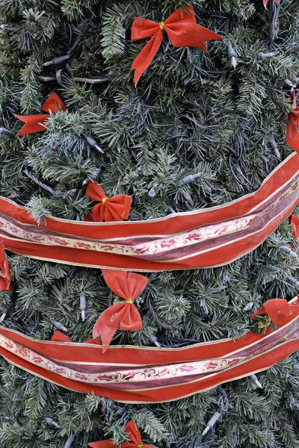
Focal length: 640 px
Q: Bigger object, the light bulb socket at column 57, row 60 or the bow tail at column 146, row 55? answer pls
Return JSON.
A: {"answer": "bow tail"}
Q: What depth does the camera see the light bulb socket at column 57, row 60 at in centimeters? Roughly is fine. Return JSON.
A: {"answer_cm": 93}
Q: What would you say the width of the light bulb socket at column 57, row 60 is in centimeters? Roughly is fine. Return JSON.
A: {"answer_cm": 1}
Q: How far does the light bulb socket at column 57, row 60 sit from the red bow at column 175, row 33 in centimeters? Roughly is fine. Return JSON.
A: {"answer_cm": 18}
